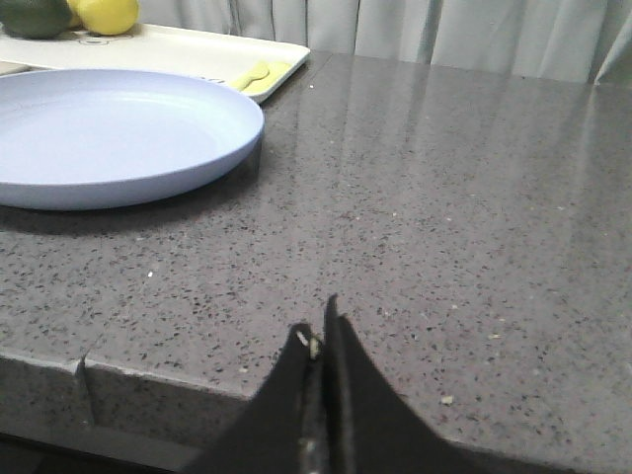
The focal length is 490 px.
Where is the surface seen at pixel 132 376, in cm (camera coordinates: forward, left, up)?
(18.6, 6.8, -5.7)

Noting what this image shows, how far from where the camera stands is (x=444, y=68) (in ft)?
2.272

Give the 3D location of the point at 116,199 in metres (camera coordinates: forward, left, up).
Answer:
(0.260, 0.105, 0.014)

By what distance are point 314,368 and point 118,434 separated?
0.483ft

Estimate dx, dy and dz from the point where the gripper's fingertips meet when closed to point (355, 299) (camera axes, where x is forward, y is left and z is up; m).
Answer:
(0.117, -0.017, -0.004)

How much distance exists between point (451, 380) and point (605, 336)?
0.086 meters

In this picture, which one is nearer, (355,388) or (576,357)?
(355,388)

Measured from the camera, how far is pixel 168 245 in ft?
0.855

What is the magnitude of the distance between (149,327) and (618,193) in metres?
0.346

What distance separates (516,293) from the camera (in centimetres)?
24.9

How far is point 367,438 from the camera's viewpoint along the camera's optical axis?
69 mm

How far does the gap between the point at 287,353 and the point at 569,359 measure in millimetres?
167

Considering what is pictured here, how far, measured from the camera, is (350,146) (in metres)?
0.406

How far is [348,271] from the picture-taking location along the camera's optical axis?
253mm

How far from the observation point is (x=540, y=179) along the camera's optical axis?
0.378 metres

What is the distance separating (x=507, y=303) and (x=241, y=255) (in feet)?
0.448

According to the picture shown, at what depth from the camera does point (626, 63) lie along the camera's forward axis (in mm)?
670

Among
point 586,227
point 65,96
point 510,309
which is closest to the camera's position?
point 510,309

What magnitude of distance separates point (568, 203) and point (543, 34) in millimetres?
428

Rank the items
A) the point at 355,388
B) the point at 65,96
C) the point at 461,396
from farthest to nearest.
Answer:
1. the point at 65,96
2. the point at 461,396
3. the point at 355,388

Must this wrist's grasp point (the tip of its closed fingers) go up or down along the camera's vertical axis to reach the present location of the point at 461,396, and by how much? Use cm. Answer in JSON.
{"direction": "down", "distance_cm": 3.4}

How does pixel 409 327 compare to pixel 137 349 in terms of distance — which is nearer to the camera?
pixel 137 349

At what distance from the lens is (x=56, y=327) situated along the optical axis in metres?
0.203

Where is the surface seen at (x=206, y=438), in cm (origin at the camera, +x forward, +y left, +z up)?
(19.2, 4.2, -8.4)

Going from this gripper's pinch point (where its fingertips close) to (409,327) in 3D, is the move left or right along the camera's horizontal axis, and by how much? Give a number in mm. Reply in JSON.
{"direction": "right", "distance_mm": 41}

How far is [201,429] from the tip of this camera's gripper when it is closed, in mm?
100

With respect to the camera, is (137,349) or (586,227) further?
(586,227)
